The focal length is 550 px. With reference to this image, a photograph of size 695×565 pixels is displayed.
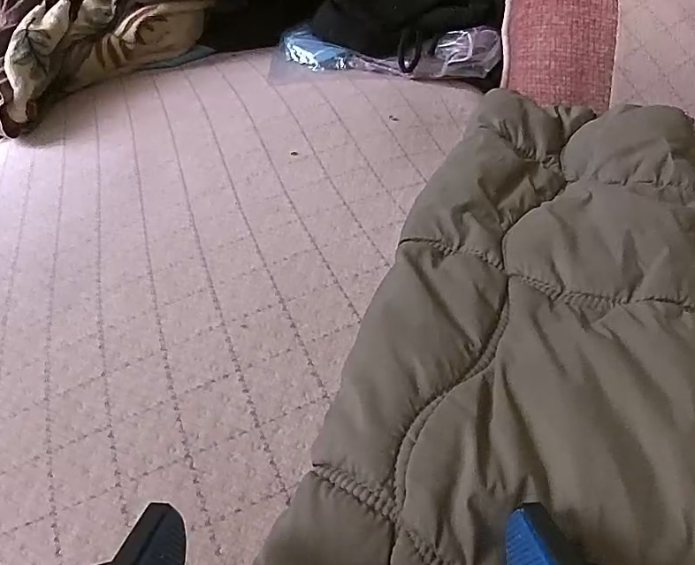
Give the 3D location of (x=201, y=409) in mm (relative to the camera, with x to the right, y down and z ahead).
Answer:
(-71, 61, 252)

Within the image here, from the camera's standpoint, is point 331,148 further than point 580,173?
Yes

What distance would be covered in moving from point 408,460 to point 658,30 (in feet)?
1.66

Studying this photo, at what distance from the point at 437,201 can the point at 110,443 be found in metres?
0.19

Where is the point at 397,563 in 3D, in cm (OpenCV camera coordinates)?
(1.2, 6.5, 11.4)

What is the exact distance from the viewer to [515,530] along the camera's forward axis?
103 mm

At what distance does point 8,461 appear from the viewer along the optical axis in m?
0.23

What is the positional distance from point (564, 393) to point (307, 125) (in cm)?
38.4

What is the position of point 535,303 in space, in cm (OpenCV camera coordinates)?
(6.0, 0.6, 16.6)

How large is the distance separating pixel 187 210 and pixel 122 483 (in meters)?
0.22

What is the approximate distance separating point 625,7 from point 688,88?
0.10 m

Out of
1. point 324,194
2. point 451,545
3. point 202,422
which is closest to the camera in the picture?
point 451,545

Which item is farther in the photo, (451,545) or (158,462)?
(158,462)

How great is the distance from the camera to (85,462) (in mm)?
228

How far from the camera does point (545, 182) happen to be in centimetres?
22.9

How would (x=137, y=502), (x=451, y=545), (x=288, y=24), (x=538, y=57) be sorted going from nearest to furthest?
(x=451, y=545)
(x=137, y=502)
(x=538, y=57)
(x=288, y=24)

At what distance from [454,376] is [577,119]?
20.4cm

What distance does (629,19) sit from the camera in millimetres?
434

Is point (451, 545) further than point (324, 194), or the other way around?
point (324, 194)

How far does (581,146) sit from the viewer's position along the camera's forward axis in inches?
9.99

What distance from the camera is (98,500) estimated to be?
0.21 meters

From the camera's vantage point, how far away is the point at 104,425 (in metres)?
0.24

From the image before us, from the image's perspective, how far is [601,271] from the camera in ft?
0.58
